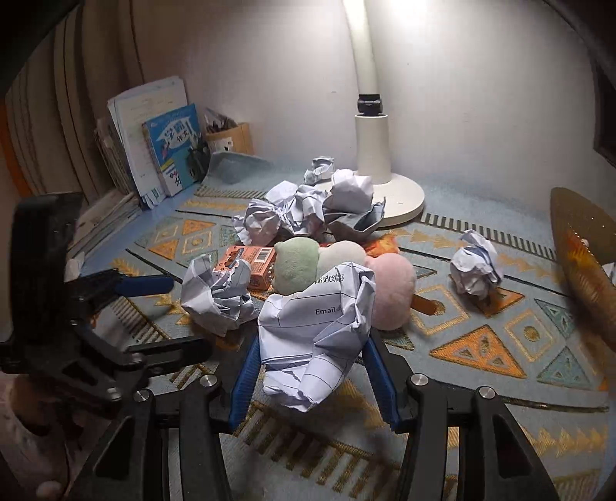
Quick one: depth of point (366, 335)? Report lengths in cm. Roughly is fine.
10

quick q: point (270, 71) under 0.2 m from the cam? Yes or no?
No

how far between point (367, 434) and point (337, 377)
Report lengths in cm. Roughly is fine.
6

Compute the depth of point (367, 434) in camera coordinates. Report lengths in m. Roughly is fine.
0.11

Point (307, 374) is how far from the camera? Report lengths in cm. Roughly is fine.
10

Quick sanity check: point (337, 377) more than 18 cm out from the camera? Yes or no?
No

